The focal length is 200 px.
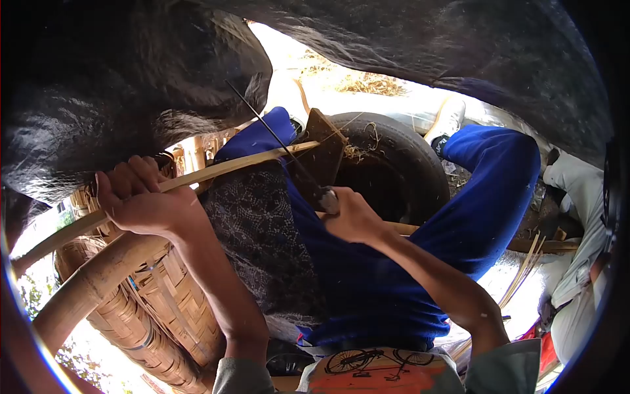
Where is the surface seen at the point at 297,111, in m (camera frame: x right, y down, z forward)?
(-0.064, -0.370, 0.915)

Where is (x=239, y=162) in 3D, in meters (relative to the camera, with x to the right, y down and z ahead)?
(-0.101, -0.037, 0.269)

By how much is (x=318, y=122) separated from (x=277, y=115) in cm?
15.6

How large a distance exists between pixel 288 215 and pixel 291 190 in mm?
99

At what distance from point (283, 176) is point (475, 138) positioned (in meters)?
0.488

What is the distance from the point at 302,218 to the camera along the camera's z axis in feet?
1.256

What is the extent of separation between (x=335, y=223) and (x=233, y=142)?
1.006 feet

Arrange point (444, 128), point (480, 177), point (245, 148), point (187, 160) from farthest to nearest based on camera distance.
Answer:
point (187, 160), point (444, 128), point (245, 148), point (480, 177)

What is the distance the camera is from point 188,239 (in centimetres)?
16.2

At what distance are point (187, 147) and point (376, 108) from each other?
1085 mm

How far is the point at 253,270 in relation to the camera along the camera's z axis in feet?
1.093

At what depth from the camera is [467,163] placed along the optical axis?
1.312 feet

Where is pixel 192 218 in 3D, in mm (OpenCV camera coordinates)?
(-113, 28, 168)

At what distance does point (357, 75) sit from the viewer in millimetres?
725

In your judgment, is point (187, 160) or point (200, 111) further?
point (187, 160)

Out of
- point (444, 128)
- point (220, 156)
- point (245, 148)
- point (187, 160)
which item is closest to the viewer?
point (220, 156)

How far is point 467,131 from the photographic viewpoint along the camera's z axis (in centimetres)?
46.4

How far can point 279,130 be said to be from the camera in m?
0.570

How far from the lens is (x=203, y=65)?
0.371 m

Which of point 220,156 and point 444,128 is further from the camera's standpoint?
point 444,128

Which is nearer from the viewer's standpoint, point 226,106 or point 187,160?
point 226,106

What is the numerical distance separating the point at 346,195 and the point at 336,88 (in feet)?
2.122

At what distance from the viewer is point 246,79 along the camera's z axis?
1.595 ft
